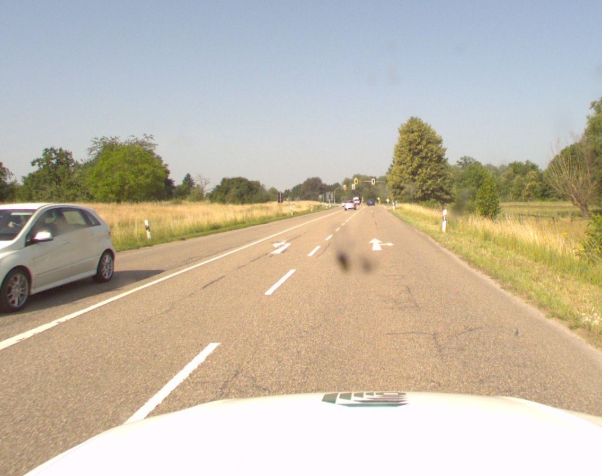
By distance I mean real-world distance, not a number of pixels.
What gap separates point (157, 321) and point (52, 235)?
11.2 feet

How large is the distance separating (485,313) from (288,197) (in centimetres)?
5598

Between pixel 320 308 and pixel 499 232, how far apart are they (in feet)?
45.3

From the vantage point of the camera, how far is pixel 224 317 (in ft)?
23.0

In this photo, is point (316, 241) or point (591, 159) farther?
point (591, 159)

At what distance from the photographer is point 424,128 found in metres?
75.1

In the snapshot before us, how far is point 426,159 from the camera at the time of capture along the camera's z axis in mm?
74801

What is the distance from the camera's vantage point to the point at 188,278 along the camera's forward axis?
10845 mm

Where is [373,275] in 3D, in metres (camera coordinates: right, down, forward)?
(1.50, 0.73, 10.19)

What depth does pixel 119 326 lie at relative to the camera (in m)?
6.74

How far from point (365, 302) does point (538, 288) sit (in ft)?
9.05

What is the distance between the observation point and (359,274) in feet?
34.3

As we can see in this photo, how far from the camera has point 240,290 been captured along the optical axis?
8.99 metres

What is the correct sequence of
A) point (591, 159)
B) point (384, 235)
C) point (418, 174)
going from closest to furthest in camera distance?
point (384, 235) → point (591, 159) → point (418, 174)

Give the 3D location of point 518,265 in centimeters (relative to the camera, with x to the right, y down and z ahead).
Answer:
(474, 59, 1074)

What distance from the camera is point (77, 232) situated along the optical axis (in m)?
9.52

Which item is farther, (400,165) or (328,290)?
(400,165)

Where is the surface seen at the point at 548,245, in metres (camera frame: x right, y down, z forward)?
(6.01, 0.18, 11.85)

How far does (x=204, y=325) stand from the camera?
6.58 metres

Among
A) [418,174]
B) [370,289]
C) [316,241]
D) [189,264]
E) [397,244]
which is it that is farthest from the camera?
[418,174]

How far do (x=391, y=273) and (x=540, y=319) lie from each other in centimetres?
435

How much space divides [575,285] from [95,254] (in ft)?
29.1

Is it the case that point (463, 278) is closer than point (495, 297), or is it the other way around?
point (495, 297)
